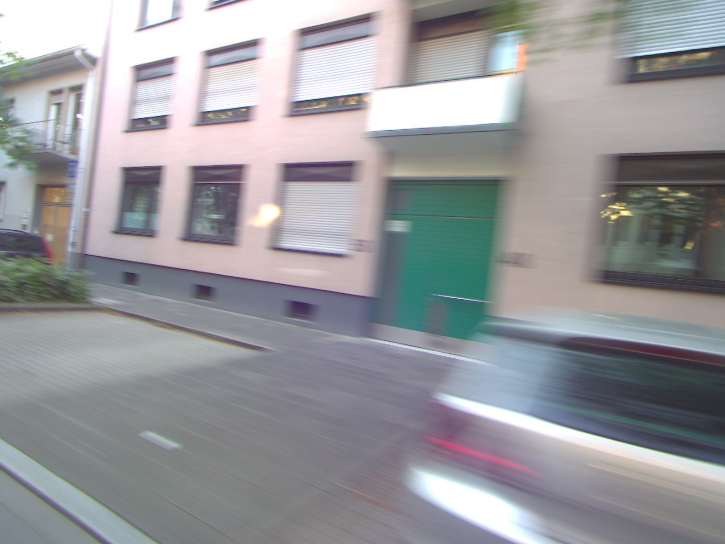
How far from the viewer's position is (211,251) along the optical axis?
11364 mm

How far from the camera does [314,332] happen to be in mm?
9319

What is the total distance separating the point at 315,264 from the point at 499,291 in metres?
3.94

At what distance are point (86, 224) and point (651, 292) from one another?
15.1 metres

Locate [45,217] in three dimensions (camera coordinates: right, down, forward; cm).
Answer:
(-1220, -201, 1675)

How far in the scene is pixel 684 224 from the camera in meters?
11.4

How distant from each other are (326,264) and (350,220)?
106 centimetres

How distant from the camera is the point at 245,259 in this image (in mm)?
10760

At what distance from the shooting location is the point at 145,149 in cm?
1298

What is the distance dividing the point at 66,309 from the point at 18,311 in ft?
2.93

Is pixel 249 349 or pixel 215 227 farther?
pixel 215 227

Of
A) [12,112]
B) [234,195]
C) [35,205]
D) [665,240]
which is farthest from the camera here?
[35,205]

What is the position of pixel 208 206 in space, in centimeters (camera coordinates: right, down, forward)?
(-451, -184, 1295)

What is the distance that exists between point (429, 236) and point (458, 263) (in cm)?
77

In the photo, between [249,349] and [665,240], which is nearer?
[249,349]

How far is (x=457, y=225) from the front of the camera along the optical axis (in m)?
8.64

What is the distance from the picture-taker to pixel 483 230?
8408 millimetres

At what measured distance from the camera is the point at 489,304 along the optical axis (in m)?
8.26

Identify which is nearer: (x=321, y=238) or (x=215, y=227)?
(x=321, y=238)

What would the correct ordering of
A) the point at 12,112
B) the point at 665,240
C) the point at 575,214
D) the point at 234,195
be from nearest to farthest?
the point at 575,214
the point at 12,112
the point at 665,240
the point at 234,195

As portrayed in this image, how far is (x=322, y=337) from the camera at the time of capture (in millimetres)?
8885

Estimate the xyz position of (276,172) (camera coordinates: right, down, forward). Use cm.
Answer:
(-203, -225, 1050)

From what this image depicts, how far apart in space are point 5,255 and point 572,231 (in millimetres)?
11106
